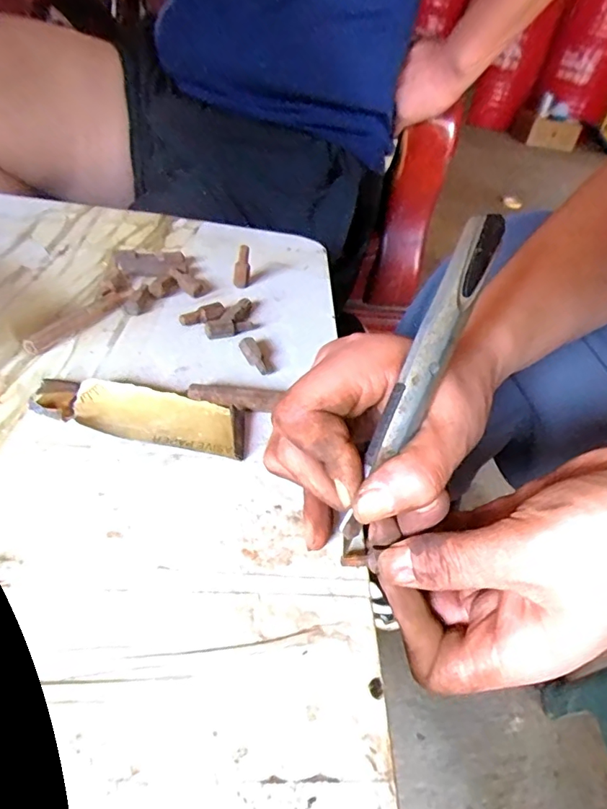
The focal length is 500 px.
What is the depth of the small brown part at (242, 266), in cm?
36.0
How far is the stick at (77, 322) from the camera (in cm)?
30.0
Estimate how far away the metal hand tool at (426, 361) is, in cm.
20.0
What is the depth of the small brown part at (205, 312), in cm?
32.1
